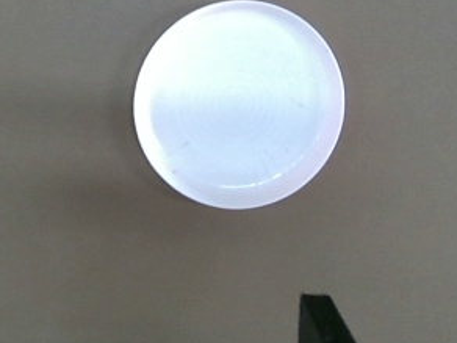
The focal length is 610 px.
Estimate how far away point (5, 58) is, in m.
0.532
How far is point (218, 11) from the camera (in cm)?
52.8
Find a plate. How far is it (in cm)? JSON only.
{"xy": [237, 108], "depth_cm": 54.8}
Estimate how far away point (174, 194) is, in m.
0.557
